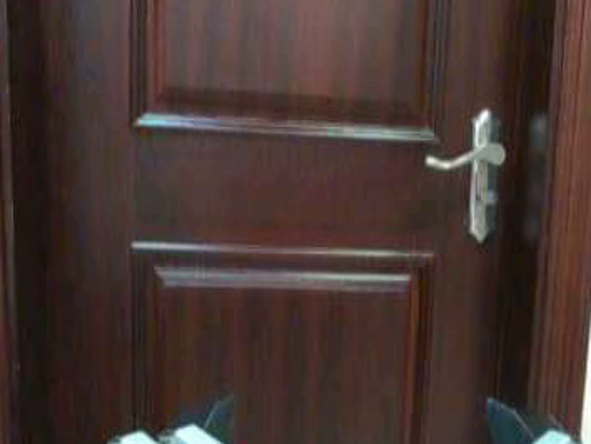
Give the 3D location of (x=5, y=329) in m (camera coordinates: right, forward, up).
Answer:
(-0.348, 0.681, -0.098)

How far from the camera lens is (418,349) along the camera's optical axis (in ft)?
2.67

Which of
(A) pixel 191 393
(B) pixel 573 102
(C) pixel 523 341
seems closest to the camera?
(B) pixel 573 102

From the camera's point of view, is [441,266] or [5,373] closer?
[5,373]

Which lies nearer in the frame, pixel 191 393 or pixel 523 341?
pixel 523 341

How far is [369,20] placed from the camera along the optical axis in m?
0.76

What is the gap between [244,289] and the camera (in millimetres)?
794

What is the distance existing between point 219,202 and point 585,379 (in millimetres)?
534

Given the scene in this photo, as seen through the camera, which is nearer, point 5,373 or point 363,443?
point 5,373

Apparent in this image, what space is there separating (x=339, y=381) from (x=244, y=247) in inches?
8.22

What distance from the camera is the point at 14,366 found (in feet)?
2.27

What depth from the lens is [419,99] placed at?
2.550 ft

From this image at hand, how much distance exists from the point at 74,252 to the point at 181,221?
5.86 inches

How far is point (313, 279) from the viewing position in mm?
796

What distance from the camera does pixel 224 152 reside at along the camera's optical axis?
77.2cm

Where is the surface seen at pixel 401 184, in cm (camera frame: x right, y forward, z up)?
(15.7, 78.6, 4.1)

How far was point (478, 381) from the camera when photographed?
82.4 cm

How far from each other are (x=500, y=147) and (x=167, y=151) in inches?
18.16

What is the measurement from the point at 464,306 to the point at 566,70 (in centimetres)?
29.2

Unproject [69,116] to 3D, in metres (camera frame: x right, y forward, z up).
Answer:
(-0.301, 0.754, 0.106)

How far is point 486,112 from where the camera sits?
0.78 metres

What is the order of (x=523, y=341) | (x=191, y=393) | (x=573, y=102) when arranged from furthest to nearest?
1. (x=191, y=393)
2. (x=523, y=341)
3. (x=573, y=102)

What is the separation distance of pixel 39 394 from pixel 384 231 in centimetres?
50.8
